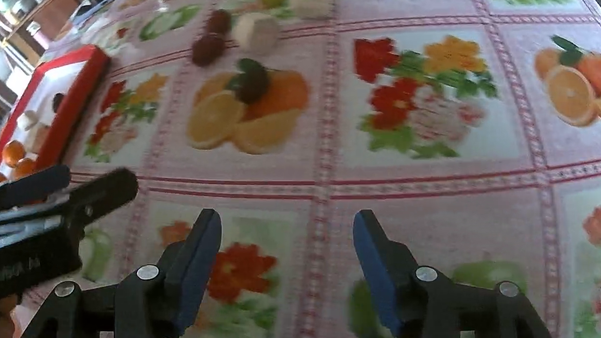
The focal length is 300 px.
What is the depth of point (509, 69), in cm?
14.3
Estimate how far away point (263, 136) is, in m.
0.178
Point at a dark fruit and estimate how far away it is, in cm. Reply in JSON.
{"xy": [209, 47], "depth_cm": 21.8}
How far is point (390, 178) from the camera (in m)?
0.141
